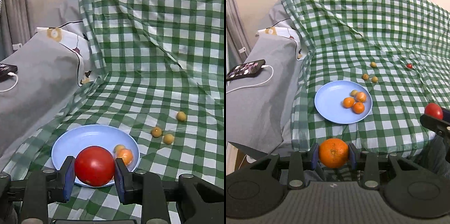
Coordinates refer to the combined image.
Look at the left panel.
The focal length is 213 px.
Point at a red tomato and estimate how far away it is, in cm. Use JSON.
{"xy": [94, 165], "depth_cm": 12.8}
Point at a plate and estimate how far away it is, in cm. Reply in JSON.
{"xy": [79, 142], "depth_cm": 51.9}
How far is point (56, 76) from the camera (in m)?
0.65
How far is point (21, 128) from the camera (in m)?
0.54
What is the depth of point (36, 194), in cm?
7.5
